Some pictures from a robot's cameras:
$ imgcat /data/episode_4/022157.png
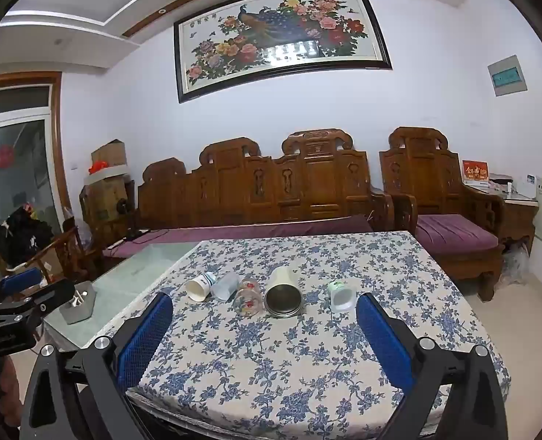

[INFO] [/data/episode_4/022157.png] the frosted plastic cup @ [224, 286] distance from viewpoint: 0.588m.
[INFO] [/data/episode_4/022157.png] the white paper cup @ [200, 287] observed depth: 0.588m.
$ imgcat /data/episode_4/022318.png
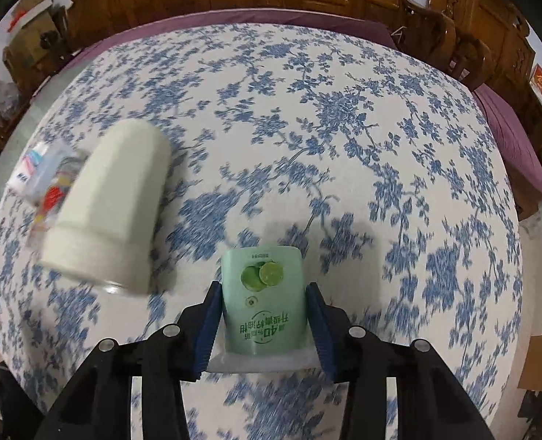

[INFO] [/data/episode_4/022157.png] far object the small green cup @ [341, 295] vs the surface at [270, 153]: The surface at [270, 153].
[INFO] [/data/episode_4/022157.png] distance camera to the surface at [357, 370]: 0.314m.
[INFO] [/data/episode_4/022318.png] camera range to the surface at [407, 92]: 0.260m.
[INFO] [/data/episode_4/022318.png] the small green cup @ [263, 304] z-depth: 0.100m.
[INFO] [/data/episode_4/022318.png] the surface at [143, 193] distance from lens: 0.141m.
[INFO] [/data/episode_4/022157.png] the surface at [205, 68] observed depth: 1.606m.
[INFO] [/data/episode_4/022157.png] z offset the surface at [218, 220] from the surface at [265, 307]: 1.317m.
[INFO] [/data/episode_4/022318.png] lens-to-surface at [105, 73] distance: 0.321m.
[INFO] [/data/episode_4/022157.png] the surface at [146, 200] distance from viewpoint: 2.007m.
